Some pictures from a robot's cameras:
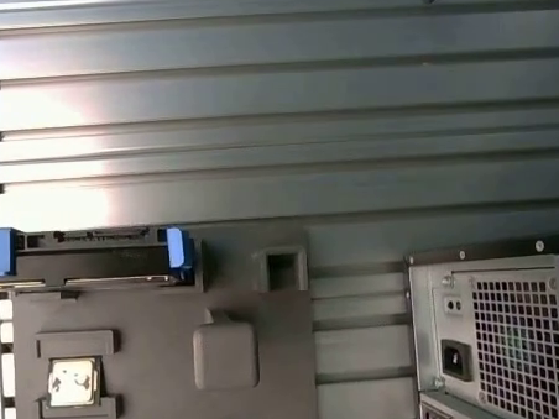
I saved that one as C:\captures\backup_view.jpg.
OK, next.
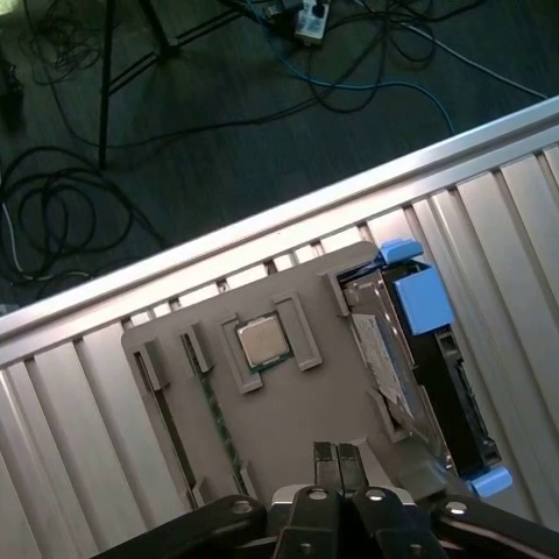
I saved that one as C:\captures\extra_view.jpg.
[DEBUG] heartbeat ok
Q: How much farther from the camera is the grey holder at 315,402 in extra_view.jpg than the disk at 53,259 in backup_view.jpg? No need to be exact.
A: 5 in
